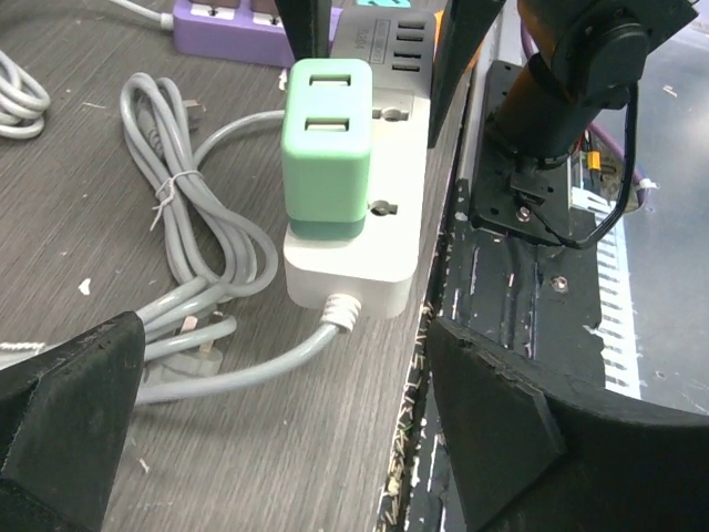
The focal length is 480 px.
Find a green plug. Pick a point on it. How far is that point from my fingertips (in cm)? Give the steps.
Where the fingertips would meet: at (285, 326), depth ≈ 14.9 cm
Green plug: at (327, 115), depth ≈ 14.1 cm
Forward = object depth - fingertip depth = 14.1 - 14.9 = -0.8 cm
Right of the fingertips ≈ 1.3 cm
Down from the fingertips ≈ -6.3 cm
Total distance = sqrt(forward^2 + right^2 + down^2) = sqrt((-0.8)^2 + 1.3^2 + (-6.3)^2) = 6.5 cm
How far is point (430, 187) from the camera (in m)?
0.353
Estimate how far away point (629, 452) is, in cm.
6.1
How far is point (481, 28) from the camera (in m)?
0.179
